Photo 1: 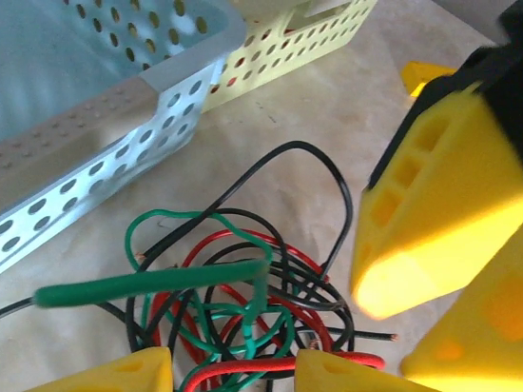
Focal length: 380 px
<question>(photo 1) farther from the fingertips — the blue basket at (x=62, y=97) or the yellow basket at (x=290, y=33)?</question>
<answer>The yellow basket.</answer>
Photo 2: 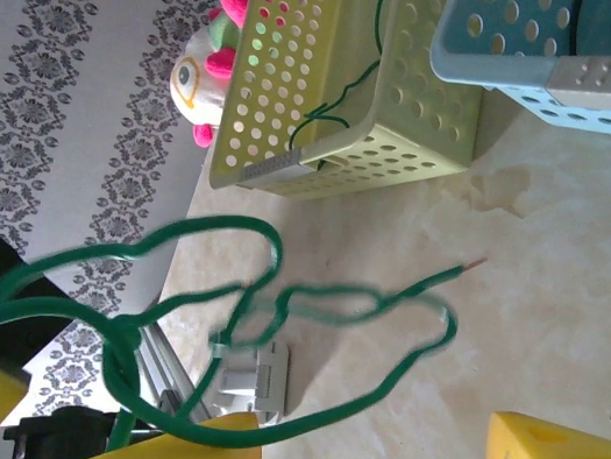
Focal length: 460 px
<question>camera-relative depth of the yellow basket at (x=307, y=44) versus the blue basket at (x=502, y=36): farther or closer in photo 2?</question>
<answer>Farther.</answer>
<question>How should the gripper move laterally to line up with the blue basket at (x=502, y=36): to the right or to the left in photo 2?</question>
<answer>Right.</answer>
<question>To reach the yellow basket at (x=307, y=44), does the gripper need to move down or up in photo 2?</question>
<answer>Up.</answer>
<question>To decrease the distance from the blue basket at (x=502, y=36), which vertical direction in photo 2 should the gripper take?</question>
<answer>Up.</answer>
